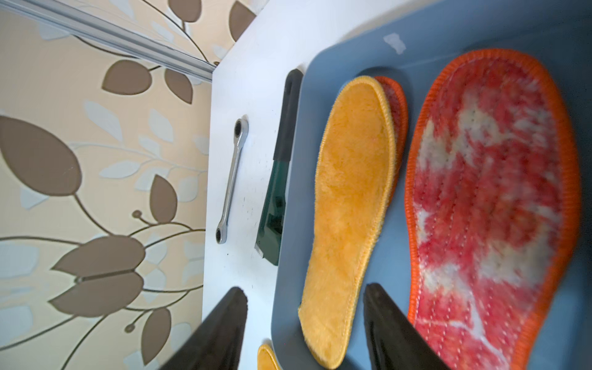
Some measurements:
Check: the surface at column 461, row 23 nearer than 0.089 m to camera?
no
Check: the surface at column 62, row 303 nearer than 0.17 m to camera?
no
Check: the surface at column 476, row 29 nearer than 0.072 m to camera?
no
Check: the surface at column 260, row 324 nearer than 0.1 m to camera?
no
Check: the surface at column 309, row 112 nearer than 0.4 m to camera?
yes
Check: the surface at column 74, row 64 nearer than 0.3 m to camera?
no
